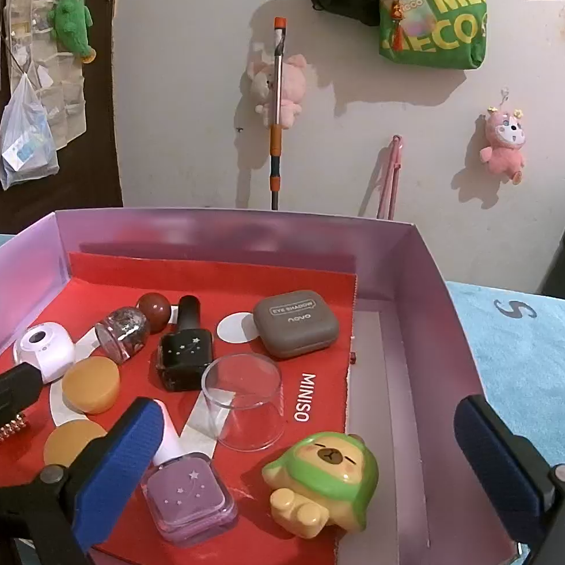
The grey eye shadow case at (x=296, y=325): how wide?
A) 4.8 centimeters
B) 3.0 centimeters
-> A) 4.8 centimeters
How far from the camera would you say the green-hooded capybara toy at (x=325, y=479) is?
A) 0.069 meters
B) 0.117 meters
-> B) 0.117 meters
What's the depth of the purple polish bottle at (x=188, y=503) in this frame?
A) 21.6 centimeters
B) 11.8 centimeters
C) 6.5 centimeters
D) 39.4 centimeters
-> B) 11.8 centimeters
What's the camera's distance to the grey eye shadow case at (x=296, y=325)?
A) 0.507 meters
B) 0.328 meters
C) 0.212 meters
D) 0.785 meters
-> C) 0.212 meters
